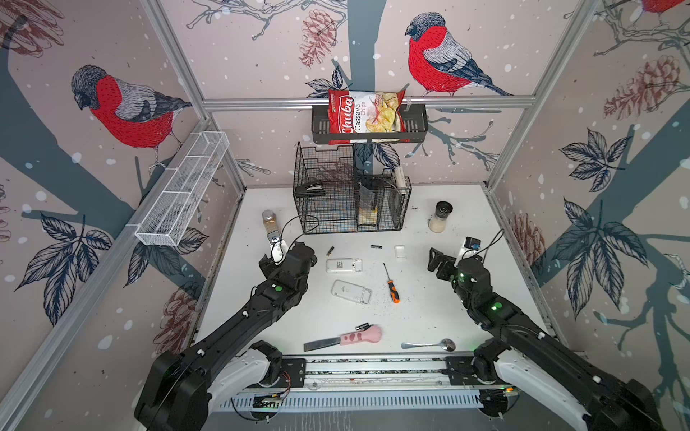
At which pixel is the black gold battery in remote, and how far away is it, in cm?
(364, 327), 82.4 cm
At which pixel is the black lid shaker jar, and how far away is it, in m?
(443, 209), 0.992 m
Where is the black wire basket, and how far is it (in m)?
(327, 193), 0.890 m
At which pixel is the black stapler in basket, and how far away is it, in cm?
(310, 189), 90.2 cm
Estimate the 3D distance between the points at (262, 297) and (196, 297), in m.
0.52
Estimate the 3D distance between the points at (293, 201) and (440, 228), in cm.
57.7
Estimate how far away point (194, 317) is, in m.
0.90
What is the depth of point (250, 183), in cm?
126.7
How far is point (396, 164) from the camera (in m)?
1.21
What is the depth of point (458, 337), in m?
0.81
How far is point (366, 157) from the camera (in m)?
1.17
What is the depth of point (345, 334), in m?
0.81
